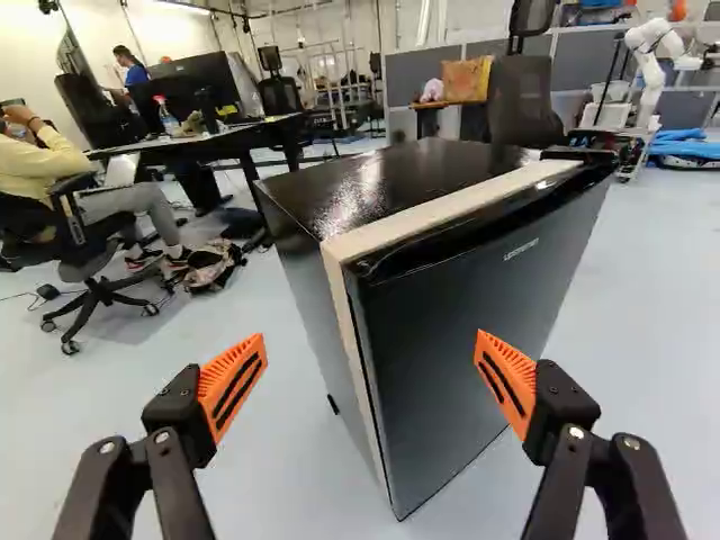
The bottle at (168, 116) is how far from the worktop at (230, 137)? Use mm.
Approx. 547 millimetres.
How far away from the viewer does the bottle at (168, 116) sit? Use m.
Approx. 1.641 metres.
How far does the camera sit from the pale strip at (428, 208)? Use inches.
Approx. 12.6 inches.
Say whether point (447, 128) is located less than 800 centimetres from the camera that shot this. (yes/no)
Yes.
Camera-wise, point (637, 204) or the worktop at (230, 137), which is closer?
The worktop at (230, 137).
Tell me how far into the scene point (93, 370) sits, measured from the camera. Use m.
Approx. 1.221 metres.
